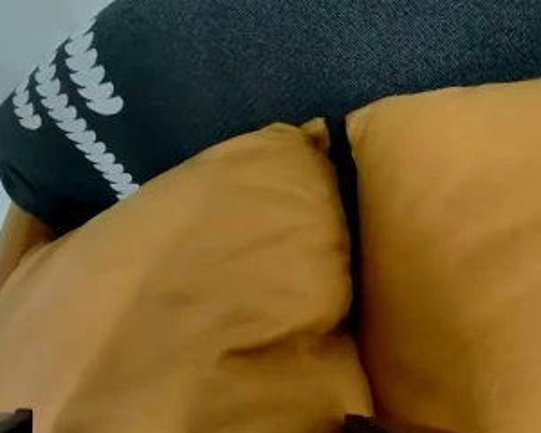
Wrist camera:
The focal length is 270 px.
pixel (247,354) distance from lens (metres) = 0.097
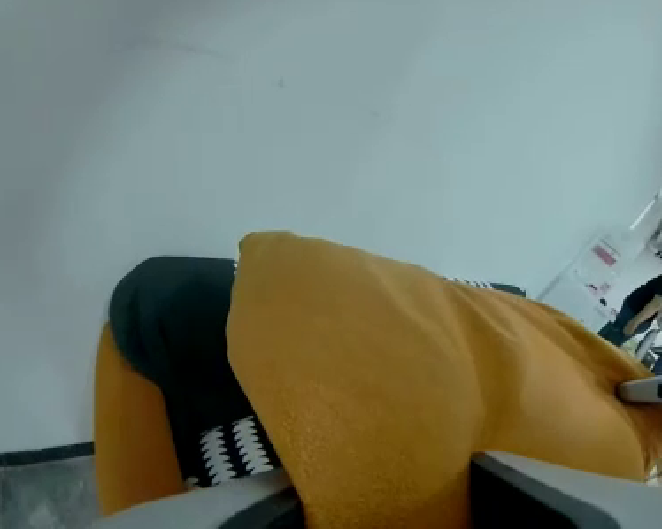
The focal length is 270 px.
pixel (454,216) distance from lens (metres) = 0.642
